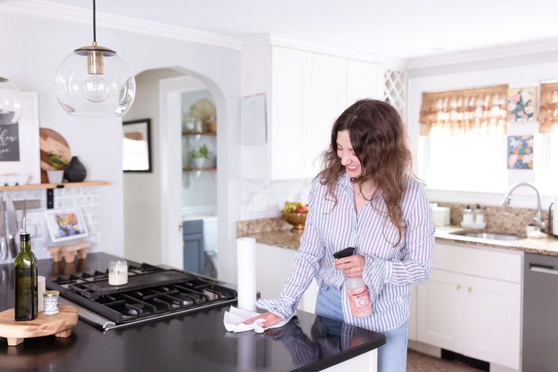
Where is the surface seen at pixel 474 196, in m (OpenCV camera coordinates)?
(1.61, 0.09, 4.32)

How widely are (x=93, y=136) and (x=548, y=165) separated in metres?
3.26

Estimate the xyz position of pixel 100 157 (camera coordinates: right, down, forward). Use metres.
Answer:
(-1.12, -0.18, 3.29)

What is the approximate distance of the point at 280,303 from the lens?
182 centimetres

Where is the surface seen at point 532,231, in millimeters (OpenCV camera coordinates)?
(1831, 327, 3805)

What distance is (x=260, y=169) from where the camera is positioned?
3838mm

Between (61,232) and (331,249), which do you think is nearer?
(331,249)

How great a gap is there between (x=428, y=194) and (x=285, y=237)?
1482mm

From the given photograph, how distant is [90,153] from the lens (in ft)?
10.6

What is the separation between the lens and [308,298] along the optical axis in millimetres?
3508

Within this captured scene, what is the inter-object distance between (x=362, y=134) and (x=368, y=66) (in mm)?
2761

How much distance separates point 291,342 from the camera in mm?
1627

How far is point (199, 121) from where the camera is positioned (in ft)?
17.7

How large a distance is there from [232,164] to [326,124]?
2.60 feet

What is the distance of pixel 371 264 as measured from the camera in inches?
66.8

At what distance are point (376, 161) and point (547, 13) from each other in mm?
2038

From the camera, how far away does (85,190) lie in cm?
322

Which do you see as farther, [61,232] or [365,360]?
[61,232]

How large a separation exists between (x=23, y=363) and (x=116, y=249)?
1.95 metres

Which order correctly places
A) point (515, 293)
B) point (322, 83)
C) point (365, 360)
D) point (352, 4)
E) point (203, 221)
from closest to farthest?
point (365, 360) → point (352, 4) → point (515, 293) → point (322, 83) → point (203, 221)

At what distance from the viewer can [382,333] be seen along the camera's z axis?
72.5 inches

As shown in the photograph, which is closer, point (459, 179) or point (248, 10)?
point (248, 10)

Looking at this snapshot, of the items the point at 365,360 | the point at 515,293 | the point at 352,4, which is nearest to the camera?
the point at 365,360
